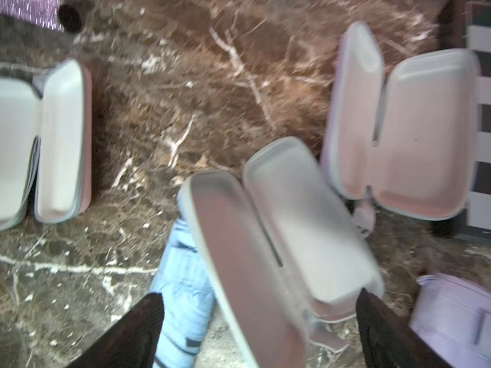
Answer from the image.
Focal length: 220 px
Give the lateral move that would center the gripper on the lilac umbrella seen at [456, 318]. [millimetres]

right by 177 mm

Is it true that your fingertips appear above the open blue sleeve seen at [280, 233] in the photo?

no

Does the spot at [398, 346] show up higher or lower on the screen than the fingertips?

lower

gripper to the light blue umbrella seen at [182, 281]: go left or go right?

left

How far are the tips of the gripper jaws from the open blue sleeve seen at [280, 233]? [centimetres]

14.5 cm

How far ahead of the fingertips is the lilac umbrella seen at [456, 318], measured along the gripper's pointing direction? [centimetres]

6.2 cm

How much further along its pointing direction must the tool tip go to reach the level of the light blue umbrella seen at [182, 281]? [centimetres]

8.2 cm

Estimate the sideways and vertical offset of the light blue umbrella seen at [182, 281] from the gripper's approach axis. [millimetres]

left by 74 mm and down by 87 mm

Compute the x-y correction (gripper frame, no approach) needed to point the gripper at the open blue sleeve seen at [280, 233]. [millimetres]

right by 22 mm and down by 69 mm

